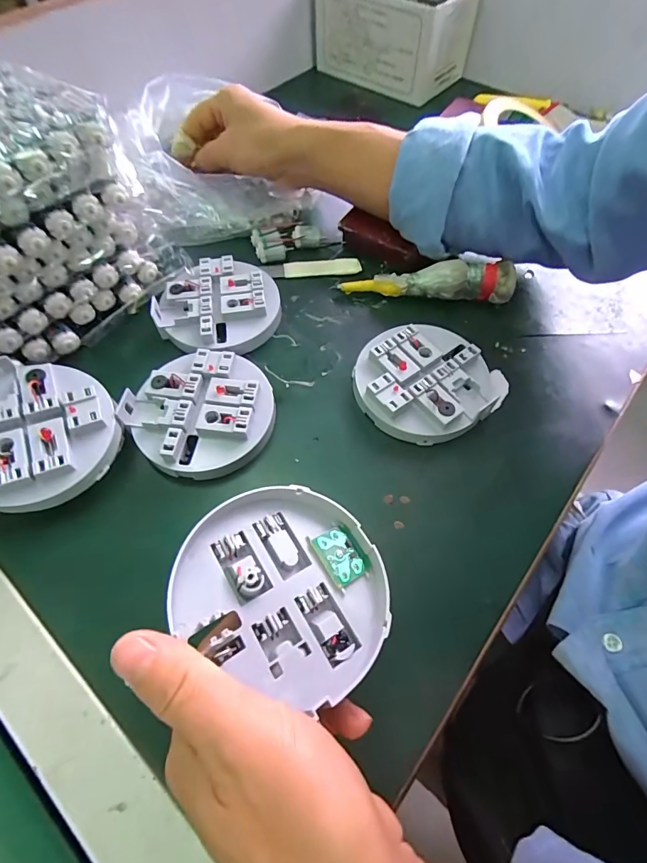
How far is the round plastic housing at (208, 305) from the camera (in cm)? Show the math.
Edge pixels: (150, 307), (281, 307)
Real span ≈ 11.4 cm
Span in pixels = 281 - 150 = 131 px
Focal length ≈ 400 px
Distance = focal length · real span / span in pixels = 400 · 11.4 / 131 = 34.8 cm
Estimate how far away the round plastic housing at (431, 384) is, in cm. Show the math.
Edge pixels: (352, 386), (509, 386)
Real span ≈ 12.3 cm
Span in pixels = 509 - 352 = 157 px
Distance = focal length · real span / span in pixels = 400 · 12.3 / 157 = 31.3 cm
